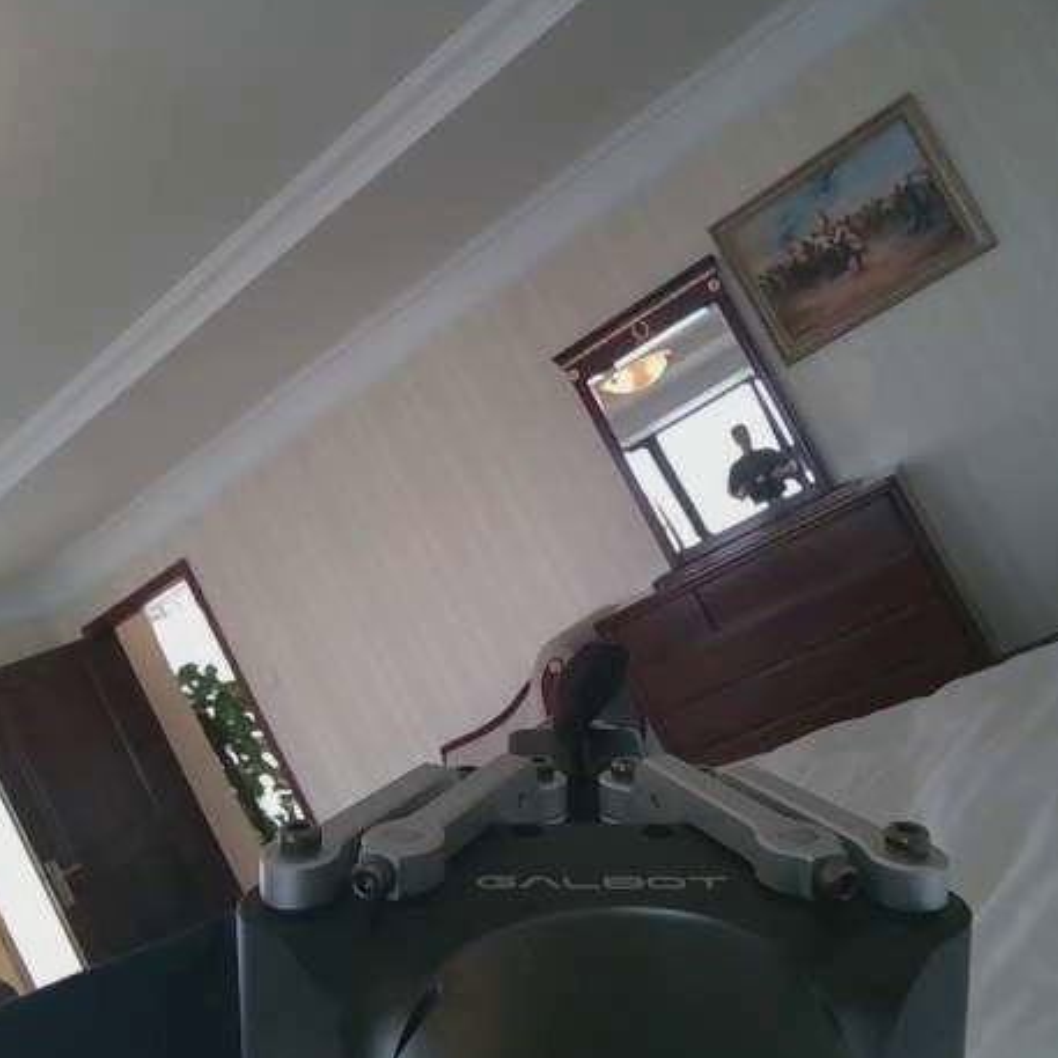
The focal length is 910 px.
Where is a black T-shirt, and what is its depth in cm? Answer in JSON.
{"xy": [760, 473], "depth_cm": 348.1}
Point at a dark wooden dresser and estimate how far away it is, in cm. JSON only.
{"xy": [818, 621], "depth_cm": 302.6}
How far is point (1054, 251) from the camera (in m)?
3.017
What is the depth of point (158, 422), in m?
3.895
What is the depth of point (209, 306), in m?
3.184
